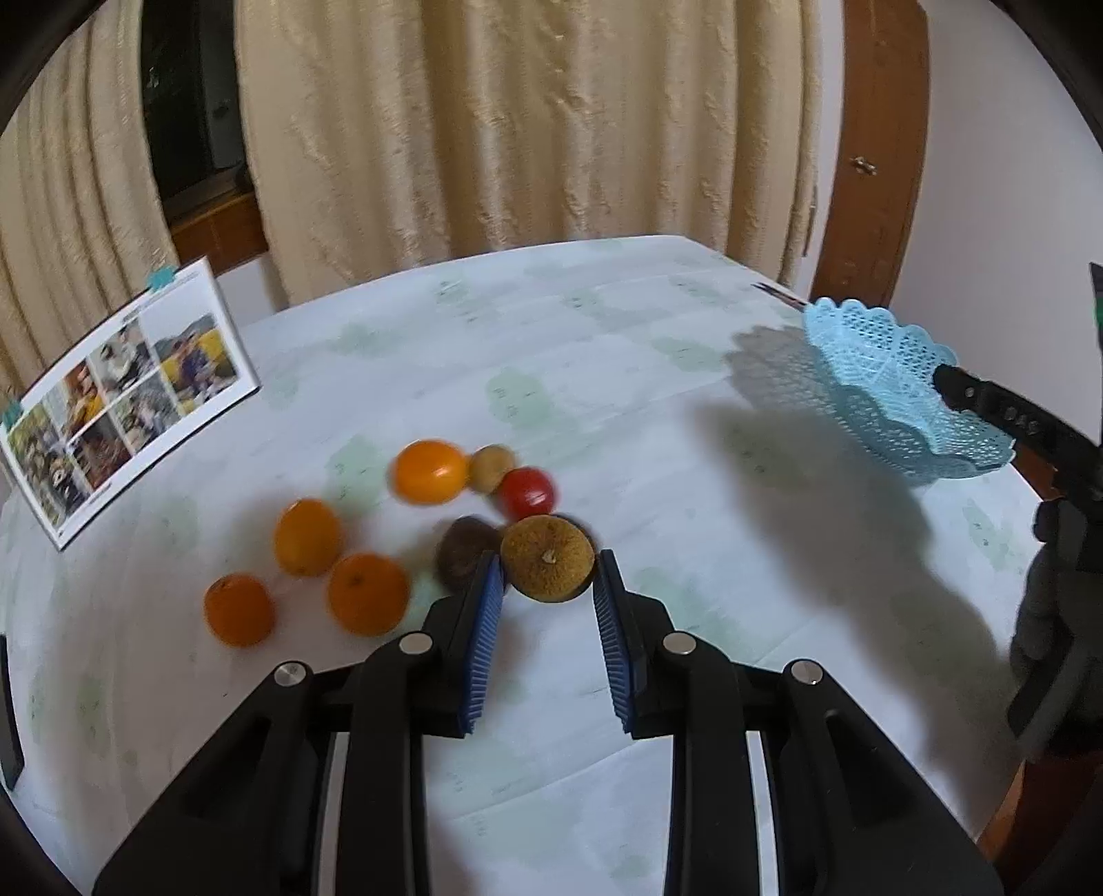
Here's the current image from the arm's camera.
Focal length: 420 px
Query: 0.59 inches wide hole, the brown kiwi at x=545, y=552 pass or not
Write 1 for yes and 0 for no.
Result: 0
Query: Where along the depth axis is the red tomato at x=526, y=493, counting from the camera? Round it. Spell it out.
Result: Eight inches.
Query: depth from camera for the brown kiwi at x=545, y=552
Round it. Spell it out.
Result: Five inches.
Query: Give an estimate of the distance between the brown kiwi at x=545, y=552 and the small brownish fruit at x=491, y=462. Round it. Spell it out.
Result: Five inches.
